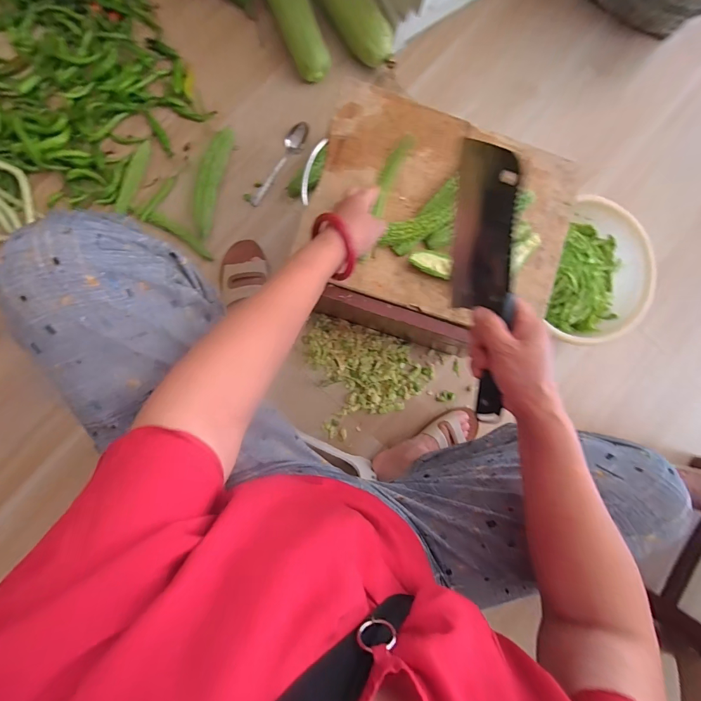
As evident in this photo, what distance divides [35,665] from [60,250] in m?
0.264

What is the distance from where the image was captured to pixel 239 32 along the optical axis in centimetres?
72.5

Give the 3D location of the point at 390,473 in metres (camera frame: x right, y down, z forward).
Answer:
(0.074, 0.229, 0.663)

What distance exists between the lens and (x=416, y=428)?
76.0cm

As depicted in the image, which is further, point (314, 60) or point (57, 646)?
point (314, 60)

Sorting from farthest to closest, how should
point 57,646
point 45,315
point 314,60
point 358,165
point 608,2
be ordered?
point 608,2 > point 314,60 > point 358,165 > point 45,315 > point 57,646

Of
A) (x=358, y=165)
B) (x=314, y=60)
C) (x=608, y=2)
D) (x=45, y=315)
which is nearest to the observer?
(x=45, y=315)

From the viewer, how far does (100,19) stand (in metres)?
0.664

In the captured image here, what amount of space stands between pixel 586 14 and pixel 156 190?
1.045 metres

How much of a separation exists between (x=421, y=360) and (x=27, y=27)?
3.207ft

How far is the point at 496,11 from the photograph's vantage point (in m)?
0.779

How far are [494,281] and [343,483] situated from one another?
26.3 cm

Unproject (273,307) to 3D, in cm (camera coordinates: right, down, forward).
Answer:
(-7.1, -4.0, 33.0)

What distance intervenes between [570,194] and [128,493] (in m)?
0.663

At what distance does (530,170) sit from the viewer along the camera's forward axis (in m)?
0.549

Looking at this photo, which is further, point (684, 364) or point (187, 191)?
point (684, 364)

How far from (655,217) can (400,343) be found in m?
0.663

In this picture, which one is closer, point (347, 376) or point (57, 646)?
point (57, 646)

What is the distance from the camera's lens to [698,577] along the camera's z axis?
0.855m

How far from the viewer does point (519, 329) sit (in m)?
0.334

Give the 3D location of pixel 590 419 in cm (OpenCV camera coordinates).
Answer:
(55.3, 16.0, 82.0)

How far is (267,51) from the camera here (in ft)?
2.412

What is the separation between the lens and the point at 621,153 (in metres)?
0.833
